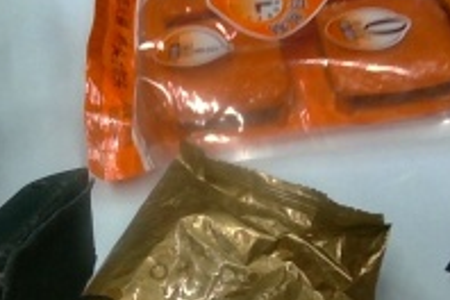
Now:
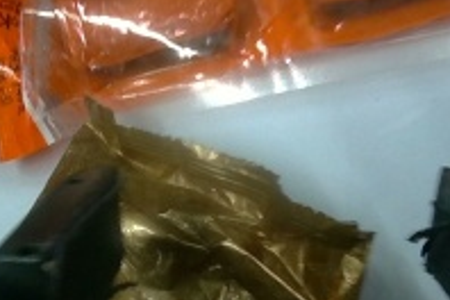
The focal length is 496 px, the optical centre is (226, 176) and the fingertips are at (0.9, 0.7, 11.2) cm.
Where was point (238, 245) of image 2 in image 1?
[297, 236]
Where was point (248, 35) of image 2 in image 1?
[294, 111]
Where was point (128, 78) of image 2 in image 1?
[207, 131]
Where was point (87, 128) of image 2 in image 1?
[178, 161]
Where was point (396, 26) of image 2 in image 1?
[397, 115]
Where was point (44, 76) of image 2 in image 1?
[146, 123]
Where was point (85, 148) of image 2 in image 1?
[181, 173]
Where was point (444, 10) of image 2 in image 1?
[429, 108]
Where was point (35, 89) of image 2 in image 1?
[140, 132]
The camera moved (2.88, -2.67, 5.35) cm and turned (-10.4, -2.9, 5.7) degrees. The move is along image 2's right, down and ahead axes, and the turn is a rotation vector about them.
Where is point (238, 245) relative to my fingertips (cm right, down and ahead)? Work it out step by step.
In image 1: (297, 236)
Lens distortion: small
Corrected for the turn = (297, 236) rotated by (10.4, 2.9, -5.7) degrees = (324, 137)
Shift in y = 137 - 245 = -108 px
Pixels from centre = 137 - 176 = -39 px
Depth = (focal length · move down - pixels from centre · move ahead) / shift = (496 · (-2.67) - (-39) · 5.35) / (-108) = (-1324.32 - (-208.65)) / (-108) = -1115.67 / (-108) = 10.3 cm
Right of the camera = (x - centre x) · depth / focal length = (238 - 226) · 10.3 / 496 = 0.2 cm
Down from the camera = (y - centre y) · depth / focal length = (245 - 176) · 10.3 / 496 = 1.4 cm
Offset = (right, down, depth) - fingertips = (0.2, 1.4, 10.3) - (0.9, 0.7, 11.2) = (-0.7, 0.7, -0.9) cm
If I closed now, would that point be between the fingertips? yes
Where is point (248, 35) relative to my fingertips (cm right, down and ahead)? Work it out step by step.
In image 1: (294, 111)
Lens distortion: small
Corrected for the turn = (294, 111) rotated by (10.4, 2.9, -5.7) degrees = (312, 7)
Shift in x = 312 - 248 = 64 px
Pixels from centre = 312 - 226 = 86 px
Depth = (focal length · move right - pixels from centre · move ahead) / shift = (496 · 2.88 - 86 · 5.35) / 64 = (1428.48 - 460.1) / 64 = 968.38 / 64 = 15.1 cm
Right of the camera = (x - centre x) · depth / focal length = (248 - 226) · 15.1 / 496 = 0.7 cm
Down from the camera = (y - centre y) · depth / focal length = (35 - 176) · 15.1 / 496 = -4.3 cm
Offset = (right, down, depth) - fingertips = (0.7, -4.3, 15.1) - (0.9, 0.7, 11.2) = (-0.2, -5.0, 3.9) cm
If I closed now, would that point be between the fingertips? no
